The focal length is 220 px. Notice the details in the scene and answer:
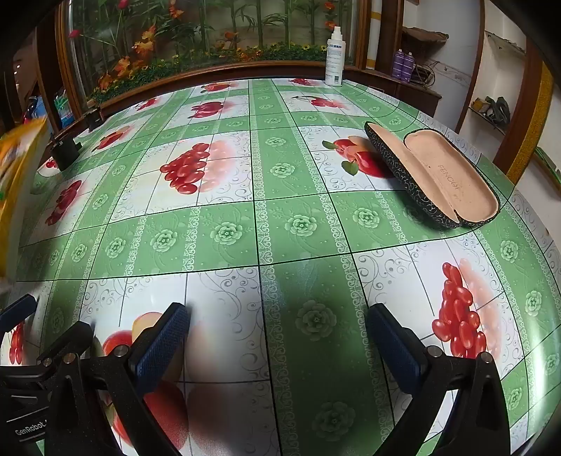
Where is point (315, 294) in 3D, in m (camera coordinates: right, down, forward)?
(0.022, 0.030, 0.121)

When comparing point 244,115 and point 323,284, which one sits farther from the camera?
point 244,115

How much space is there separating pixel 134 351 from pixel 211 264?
7.8cm

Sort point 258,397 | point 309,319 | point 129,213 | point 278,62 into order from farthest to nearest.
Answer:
1. point 278,62
2. point 129,213
3. point 309,319
4. point 258,397

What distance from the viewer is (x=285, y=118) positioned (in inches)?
10.66

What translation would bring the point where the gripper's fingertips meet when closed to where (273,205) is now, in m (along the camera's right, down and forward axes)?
(-0.004, -0.065, 0.035)

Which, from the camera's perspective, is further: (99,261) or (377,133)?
(377,133)

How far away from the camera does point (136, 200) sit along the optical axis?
17.2 cm

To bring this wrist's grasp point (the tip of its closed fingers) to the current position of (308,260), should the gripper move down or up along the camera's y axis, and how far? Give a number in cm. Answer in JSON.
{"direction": "up", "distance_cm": 2.5}

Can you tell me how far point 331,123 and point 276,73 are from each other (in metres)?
1.028

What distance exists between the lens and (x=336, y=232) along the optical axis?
148mm

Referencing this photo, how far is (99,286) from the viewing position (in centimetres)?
11.9

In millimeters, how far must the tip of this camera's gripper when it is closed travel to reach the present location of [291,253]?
31

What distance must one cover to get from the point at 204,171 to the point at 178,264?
10.3 centimetres

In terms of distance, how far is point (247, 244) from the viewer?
142 millimetres

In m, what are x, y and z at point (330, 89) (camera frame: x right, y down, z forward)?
(0.127, -0.359, 0.404)

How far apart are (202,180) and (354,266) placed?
0.147 meters

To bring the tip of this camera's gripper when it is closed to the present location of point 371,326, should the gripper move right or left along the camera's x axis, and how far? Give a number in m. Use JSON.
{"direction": "right", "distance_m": 0.050}

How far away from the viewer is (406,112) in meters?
0.260

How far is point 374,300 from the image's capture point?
11.7 centimetres

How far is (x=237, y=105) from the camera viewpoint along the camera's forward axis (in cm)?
32.0

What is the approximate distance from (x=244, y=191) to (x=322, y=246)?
0.080m

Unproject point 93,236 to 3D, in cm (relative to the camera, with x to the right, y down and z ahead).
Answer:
(-17.3, -0.5, 14.8)

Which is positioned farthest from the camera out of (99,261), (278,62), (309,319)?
(278,62)

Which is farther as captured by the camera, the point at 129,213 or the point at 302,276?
the point at 129,213

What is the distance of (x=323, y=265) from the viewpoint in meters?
0.132
